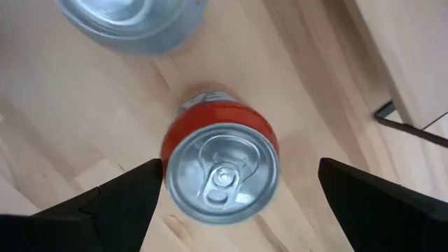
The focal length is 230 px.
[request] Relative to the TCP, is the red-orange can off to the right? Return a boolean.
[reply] False
